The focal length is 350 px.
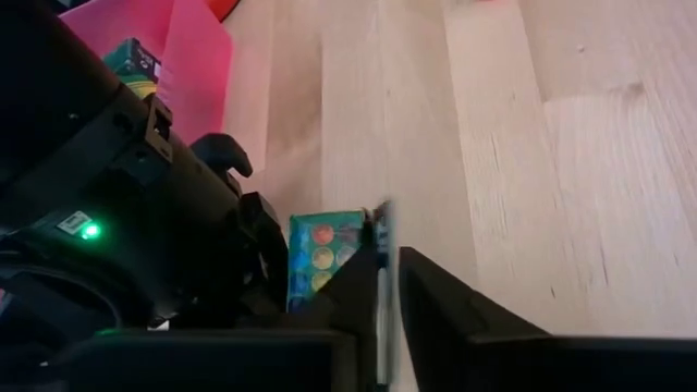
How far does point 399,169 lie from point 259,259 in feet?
0.367

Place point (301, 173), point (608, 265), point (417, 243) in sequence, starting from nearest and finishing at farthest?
point (608, 265), point (417, 243), point (301, 173)

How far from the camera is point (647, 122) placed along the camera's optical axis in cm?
17.8

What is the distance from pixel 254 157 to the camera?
27.1 centimetres

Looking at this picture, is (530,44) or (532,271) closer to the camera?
(532,271)

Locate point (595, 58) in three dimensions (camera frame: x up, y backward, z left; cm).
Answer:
(8.0, -19.6, -13.7)

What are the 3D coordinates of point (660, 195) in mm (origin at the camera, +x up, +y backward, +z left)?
(2, -168, -148)

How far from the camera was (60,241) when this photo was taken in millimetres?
105

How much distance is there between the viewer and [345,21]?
274 mm

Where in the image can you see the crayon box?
[382, 245]

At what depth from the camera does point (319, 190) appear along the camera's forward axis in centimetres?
24.1

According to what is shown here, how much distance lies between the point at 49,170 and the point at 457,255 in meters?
0.177

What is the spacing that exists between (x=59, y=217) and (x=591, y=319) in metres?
0.214

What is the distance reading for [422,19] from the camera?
24.8 centimetres

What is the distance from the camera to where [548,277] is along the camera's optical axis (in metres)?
0.176

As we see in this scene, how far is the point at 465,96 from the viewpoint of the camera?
0.219 metres

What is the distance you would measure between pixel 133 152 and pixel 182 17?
202mm

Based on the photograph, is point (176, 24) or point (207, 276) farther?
point (176, 24)
